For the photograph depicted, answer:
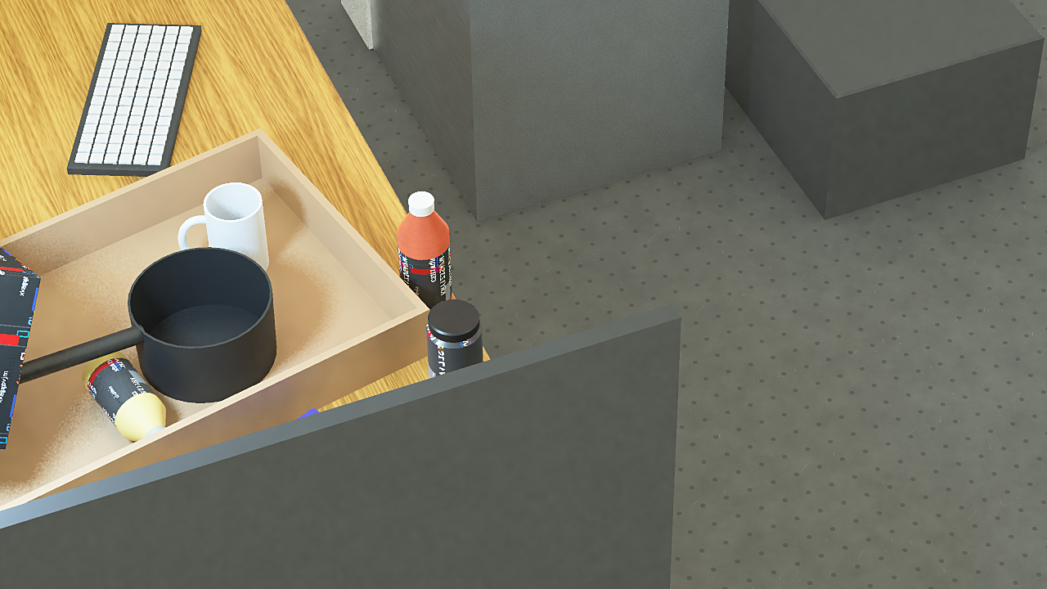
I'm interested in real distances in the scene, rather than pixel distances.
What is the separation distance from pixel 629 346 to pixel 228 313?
2.801 feet

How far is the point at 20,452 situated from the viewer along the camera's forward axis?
2956 mm

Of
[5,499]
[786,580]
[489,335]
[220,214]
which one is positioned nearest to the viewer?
[5,499]

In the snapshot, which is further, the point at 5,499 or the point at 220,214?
the point at 220,214

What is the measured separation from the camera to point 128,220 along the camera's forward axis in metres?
3.198

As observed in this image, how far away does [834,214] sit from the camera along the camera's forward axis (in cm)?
429.3

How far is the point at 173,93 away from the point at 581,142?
3.429 ft

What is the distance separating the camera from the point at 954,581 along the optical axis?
3739 mm

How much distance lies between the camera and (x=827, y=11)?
426.0cm

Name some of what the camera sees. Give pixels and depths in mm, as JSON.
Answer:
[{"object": "pot", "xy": [190, 327], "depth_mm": 3093}]

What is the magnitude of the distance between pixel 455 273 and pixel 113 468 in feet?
4.665

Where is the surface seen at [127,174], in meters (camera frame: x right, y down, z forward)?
(-0.512, -0.155, 3.298)

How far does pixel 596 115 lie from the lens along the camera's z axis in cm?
424.7

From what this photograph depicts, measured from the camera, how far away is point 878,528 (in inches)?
150.08

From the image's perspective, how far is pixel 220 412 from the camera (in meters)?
2.906

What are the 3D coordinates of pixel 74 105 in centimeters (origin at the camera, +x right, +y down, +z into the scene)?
(-59.9, -25.3, 340.6)

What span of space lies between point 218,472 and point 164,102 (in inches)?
46.94

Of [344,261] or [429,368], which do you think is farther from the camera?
[344,261]
